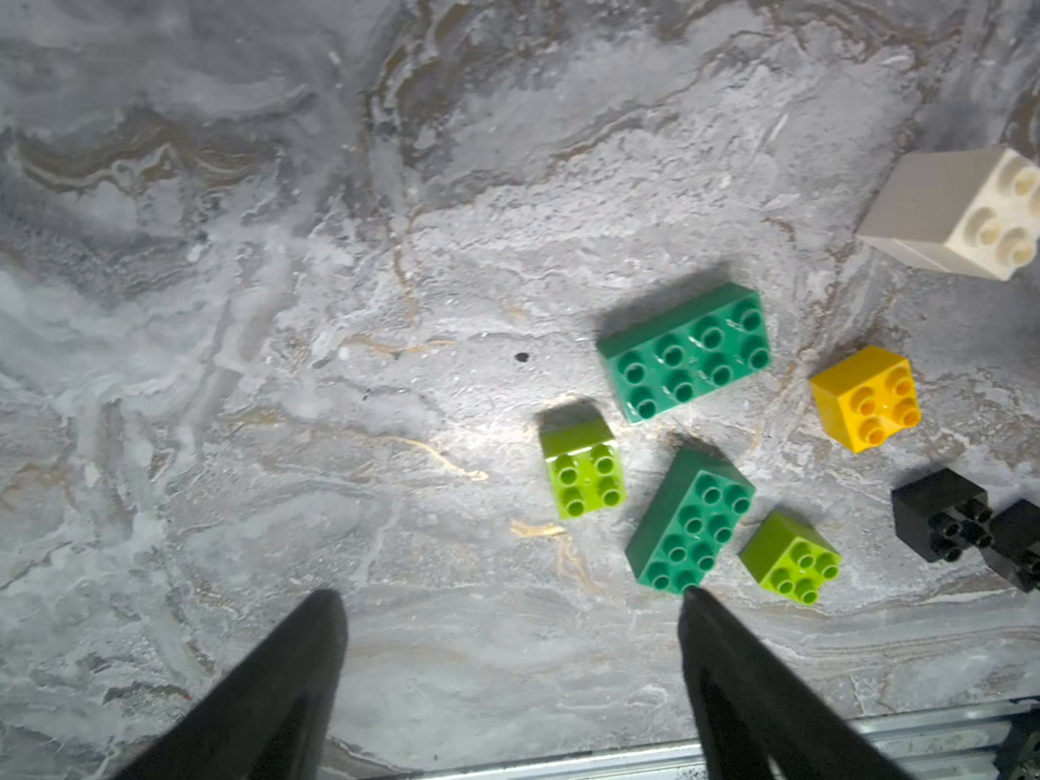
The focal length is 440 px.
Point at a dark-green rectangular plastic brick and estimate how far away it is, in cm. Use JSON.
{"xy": [701, 348], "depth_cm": 16.8}
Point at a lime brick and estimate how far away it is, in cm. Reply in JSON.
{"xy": [792, 561], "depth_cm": 21.3}
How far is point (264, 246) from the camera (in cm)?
16.3
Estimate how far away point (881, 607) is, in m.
0.26
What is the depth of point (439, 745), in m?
0.27
